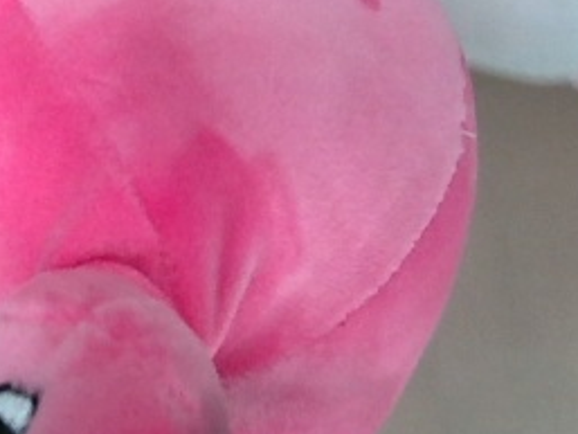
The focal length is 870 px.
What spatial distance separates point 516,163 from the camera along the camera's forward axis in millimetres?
589

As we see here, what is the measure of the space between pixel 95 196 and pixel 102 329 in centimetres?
3.1

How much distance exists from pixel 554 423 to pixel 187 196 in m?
0.72

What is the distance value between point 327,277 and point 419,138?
0.104 ft

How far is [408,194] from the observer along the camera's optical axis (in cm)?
16.2

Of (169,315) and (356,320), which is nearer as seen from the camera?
(169,315)

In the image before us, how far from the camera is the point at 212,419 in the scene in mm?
115

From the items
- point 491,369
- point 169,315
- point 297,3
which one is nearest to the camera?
point 169,315

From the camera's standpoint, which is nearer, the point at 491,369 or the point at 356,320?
the point at 356,320

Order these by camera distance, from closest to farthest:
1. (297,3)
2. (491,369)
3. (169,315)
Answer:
(169,315) → (297,3) → (491,369)

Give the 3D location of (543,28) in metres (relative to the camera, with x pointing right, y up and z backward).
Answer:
(0.093, 0.070, -0.325)

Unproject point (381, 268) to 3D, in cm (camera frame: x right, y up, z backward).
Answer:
(1.6, -0.9, -16.1)

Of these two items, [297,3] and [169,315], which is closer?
[169,315]

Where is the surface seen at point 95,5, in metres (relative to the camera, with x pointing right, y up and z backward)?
(-0.033, 0.036, -0.144)

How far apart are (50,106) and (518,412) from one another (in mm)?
708

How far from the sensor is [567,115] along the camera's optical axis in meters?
0.56

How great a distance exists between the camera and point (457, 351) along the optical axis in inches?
28.35

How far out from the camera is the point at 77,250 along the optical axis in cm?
13.7

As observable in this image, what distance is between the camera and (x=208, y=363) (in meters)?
0.12

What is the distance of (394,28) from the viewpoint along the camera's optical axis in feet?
0.54

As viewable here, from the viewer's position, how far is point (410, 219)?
0.533ft

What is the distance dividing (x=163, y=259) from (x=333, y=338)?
0.04 meters
